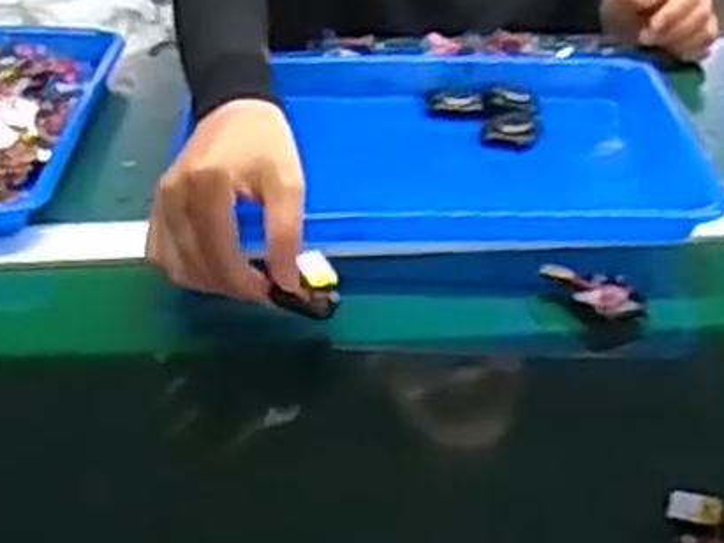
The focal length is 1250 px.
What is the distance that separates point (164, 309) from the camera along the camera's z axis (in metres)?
0.731

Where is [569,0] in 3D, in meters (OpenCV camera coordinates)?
(0.180, -0.237, 1.164)

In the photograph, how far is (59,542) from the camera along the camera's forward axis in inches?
27.97

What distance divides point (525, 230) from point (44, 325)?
29.8cm

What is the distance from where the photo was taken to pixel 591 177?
824mm

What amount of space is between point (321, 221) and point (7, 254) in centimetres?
19.1

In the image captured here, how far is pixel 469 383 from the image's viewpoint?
1296mm

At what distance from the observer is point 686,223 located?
0.753 meters

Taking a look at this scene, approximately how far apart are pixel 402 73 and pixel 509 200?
0.148 m

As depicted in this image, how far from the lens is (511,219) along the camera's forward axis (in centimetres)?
79.4

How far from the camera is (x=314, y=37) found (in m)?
1.010

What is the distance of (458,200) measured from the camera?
2.652 feet

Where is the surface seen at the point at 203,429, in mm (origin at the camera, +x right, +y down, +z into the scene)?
(-94, 93, 727)

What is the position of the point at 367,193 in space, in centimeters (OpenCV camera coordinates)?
(0.1, -4.9, 80.9)

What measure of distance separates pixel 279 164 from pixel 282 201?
2.0 cm

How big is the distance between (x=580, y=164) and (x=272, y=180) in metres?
0.244

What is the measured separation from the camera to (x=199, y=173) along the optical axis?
0.655m
